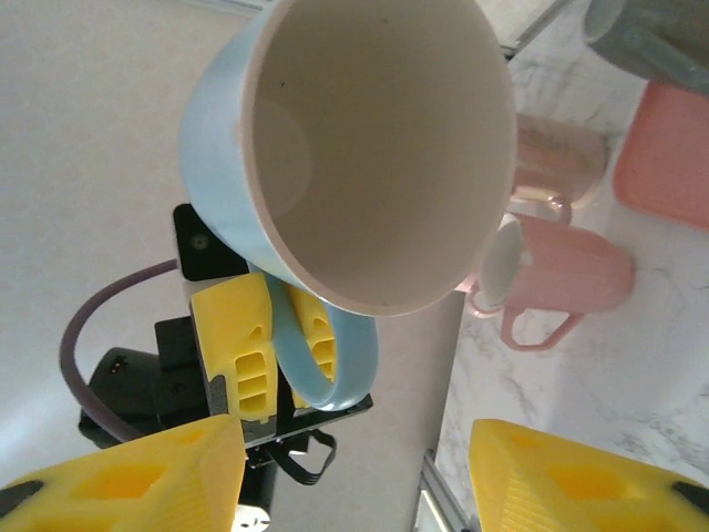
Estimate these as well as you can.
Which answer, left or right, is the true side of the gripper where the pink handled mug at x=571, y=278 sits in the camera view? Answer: right
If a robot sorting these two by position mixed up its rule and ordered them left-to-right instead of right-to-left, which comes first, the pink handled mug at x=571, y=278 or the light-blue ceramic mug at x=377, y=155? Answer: the light-blue ceramic mug
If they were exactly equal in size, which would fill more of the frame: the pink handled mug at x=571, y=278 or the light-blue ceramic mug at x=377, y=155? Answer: the light-blue ceramic mug
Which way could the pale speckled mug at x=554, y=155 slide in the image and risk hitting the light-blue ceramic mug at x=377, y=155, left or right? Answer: left
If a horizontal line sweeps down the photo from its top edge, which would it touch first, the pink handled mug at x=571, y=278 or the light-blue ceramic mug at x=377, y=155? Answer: the light-blue ceramic mug
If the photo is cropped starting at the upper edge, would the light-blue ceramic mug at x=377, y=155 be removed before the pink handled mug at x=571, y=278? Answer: yes
